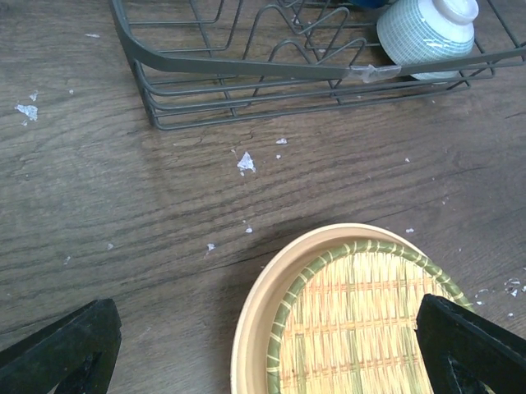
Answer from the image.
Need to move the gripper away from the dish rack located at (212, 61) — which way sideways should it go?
right

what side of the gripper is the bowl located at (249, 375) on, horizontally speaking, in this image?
left

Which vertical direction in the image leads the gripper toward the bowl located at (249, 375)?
down

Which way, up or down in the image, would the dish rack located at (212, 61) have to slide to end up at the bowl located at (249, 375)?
down

